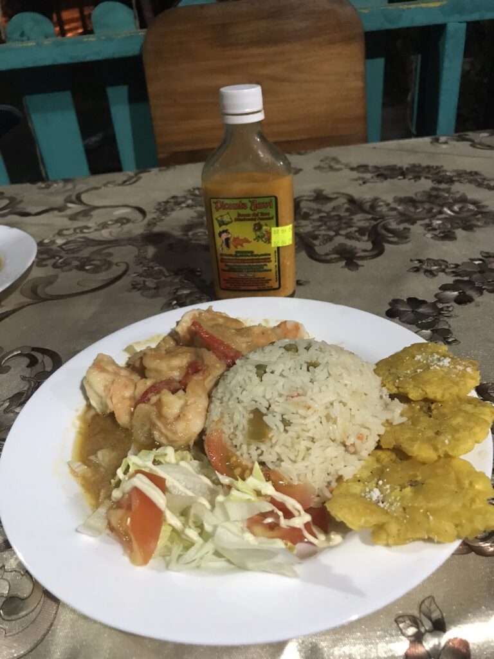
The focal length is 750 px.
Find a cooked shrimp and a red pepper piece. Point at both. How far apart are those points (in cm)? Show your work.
Cooked shrimp: pixel (182, 363), depth ≈ 47.2 cm
Red pepper piece: pixel (217, 345), depth ≈ 47.9 cm
Offset in the image plane ≈ 2.5 cm
Depth offset = 47.9 - 47.2 = 0.7 cm
Distance = √(offset in the image plane² + depth offset²) = √(2.5² + 0.7²) = 2.6 cm
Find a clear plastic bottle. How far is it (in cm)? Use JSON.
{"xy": [249, 203], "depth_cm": 51.0}
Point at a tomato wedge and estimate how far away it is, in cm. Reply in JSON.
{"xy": [245, 470], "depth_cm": 42.1}
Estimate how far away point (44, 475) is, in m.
0.402
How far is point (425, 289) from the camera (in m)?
0.562
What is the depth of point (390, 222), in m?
0.669
